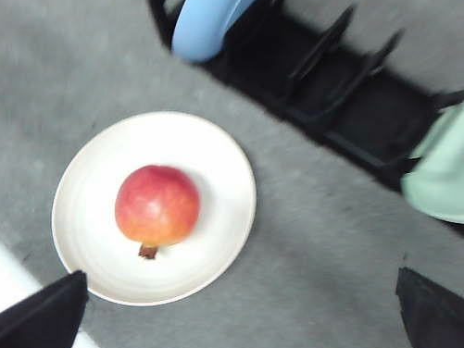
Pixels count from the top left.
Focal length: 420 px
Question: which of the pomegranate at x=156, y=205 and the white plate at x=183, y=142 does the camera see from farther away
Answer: the white plate

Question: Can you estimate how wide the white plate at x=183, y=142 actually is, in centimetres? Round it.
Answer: 20 centimetres

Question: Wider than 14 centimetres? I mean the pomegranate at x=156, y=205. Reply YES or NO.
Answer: NO

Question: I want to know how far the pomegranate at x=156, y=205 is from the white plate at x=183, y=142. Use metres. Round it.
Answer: 0.11 metres

